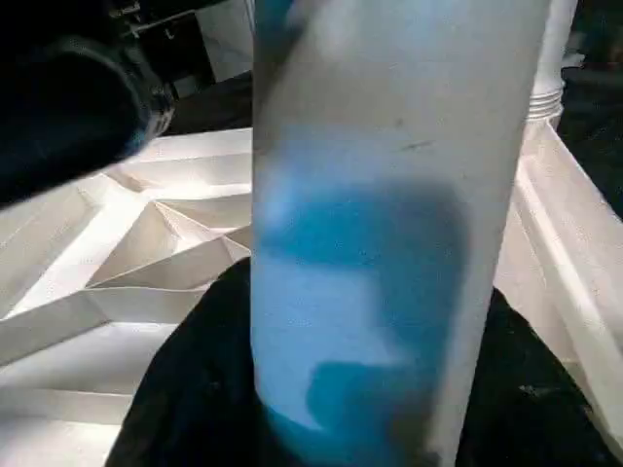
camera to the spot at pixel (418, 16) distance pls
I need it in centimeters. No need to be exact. 5 cm
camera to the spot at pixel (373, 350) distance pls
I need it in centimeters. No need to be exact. 6 cm
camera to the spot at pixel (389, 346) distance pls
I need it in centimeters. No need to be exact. 6 cm
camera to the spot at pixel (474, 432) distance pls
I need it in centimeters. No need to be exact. 7 cm
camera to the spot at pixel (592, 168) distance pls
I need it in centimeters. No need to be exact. 29 cm
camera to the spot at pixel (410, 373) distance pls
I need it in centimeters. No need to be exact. 6 cm
